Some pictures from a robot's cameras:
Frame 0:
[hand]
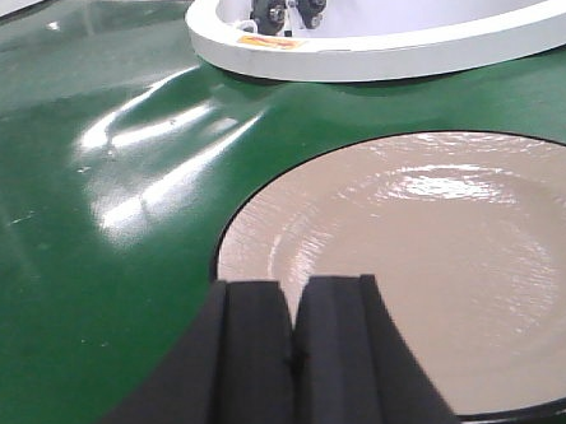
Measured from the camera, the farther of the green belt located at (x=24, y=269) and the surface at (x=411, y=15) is the surface at (x=411, y=15).
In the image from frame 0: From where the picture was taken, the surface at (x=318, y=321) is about 0.101 m away.
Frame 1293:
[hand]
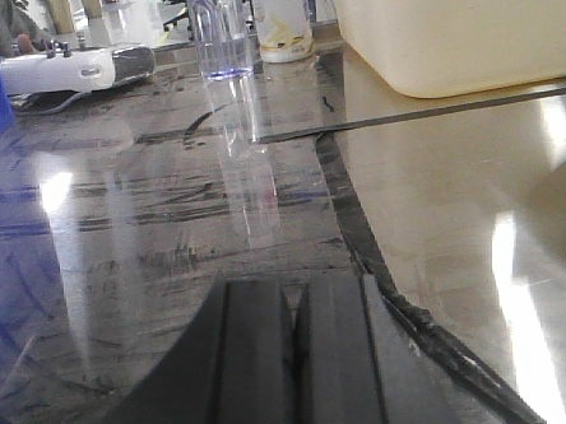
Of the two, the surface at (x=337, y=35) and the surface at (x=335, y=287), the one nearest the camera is the surface at (x=335, y=287).
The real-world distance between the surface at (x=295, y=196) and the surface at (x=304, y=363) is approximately 0.302 m.
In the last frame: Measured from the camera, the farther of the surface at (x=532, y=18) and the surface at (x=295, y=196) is the surface at (x=532, y=18).
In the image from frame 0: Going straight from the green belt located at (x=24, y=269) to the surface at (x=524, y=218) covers 0.314 m.
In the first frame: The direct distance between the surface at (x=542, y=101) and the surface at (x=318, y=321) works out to 0.454 m.
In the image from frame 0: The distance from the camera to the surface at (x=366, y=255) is 0.331 m.
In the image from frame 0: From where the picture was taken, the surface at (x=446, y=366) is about 0.261 m away.
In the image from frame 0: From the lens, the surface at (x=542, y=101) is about 0.495 m away.
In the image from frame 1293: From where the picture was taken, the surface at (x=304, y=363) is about 0.088 m away.
